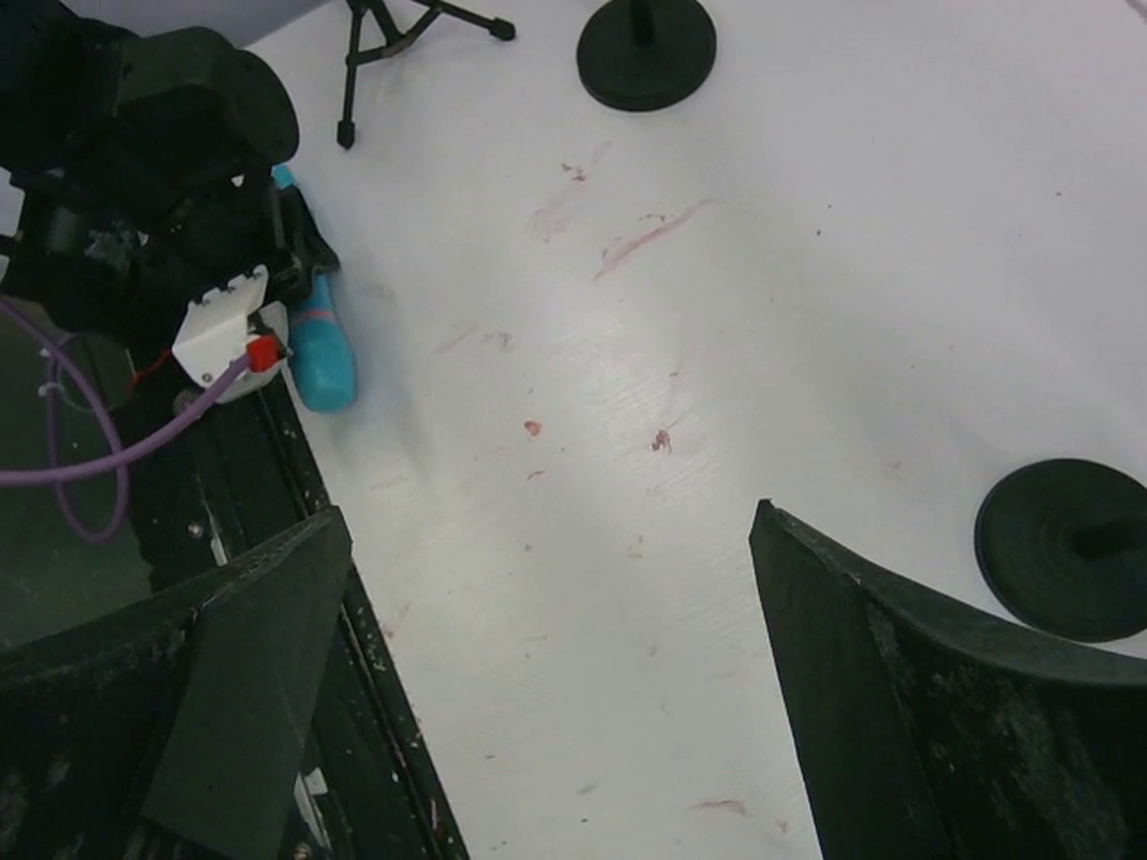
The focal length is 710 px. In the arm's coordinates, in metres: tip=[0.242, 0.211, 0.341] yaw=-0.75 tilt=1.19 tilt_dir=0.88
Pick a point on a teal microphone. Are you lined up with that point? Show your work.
Teal microphone: at (325, 377)
Where the gripper would land if it went straight down: (647, 618)
Offset right in the image ≈ -0.209 m
Offset up in the image ≈ 0.160 m
Image right, in the arm's axes = (cos(yaw), sin(yaw)) = (cos(-0.75), sin(-0.75)) = (0.732, -0.682)
Image up, in the arm's axes = (-sin(yaw), cos(yaw)) = (0.682, 0.732)
Move = offset right · image right + offset up · image up = -0.209 · (0.732, -0.682) + 0.160 · (0.682, 0.732) = (-0.044, 0.260) m
New position = tip + move = (0.242, 0.211) + (-0.044, 0.260) = (0.198, 0.471) m
Length of the move = √((-0.044)² + 0.260²) = 0.264 m
Lined up (within 0.02 m)? 0.264 ≥ 0.02, so no
